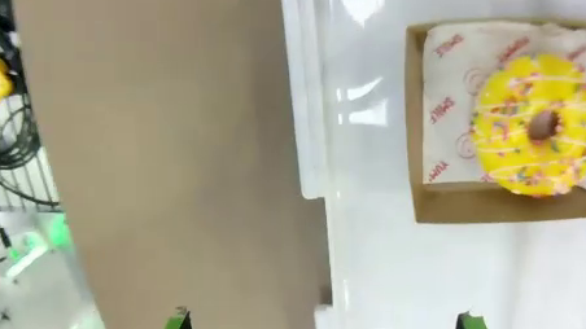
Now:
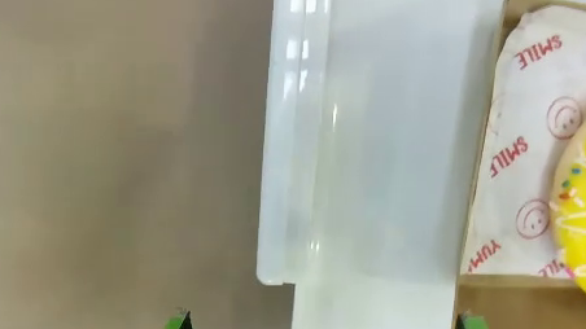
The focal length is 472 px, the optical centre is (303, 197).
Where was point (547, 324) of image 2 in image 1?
[486, 211]
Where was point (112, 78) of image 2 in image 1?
[206, 97]
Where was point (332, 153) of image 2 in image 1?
[336, 123]
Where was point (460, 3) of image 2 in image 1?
[394, 27]
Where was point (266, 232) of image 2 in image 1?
[305, 171]
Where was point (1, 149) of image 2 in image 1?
[141, 146]
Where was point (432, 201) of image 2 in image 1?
[400, 142]
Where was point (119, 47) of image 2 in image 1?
[208, 79]
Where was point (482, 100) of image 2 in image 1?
[418, 80]
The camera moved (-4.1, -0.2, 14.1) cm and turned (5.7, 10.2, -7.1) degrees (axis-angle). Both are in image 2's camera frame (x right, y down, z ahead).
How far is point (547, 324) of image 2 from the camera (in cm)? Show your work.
Same point in image 1: (486, 211)
Lens distortion: too large to triangulate
Estimated depth ≈ 18.4 cm
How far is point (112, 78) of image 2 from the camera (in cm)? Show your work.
Same point in image 1: (206, 97)
Lens distortion: too large to triangulate
Estimated depth ≈ 18.3 cm
